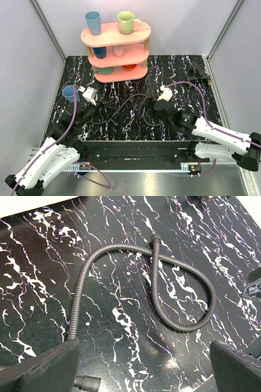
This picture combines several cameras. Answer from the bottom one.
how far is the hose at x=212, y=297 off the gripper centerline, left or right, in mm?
right by 144 mm
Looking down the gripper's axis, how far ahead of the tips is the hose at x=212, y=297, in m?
0.271 m
